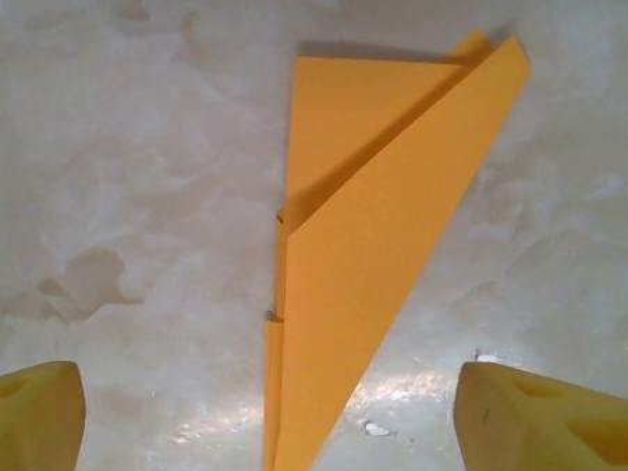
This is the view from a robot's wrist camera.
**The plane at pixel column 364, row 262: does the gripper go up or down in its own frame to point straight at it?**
Down.

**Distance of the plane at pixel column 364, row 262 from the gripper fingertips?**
10.7 centimeters.

